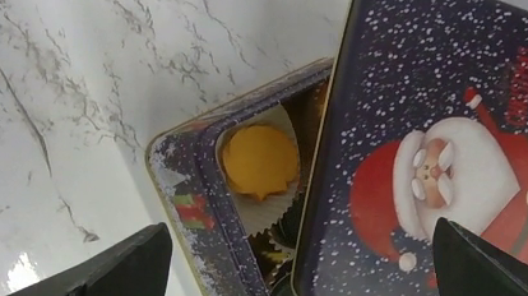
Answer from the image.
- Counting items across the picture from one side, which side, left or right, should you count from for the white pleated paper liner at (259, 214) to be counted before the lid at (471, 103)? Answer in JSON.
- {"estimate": "left"}
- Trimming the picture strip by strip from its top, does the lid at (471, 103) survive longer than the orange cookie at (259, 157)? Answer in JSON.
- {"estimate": "no"}
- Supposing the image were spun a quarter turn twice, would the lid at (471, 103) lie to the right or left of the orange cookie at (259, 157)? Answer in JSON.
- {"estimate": "left"}
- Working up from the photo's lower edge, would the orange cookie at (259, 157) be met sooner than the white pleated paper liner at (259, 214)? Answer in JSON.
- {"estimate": "no"}
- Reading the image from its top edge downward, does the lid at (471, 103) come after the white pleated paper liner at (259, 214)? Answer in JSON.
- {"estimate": "no"}
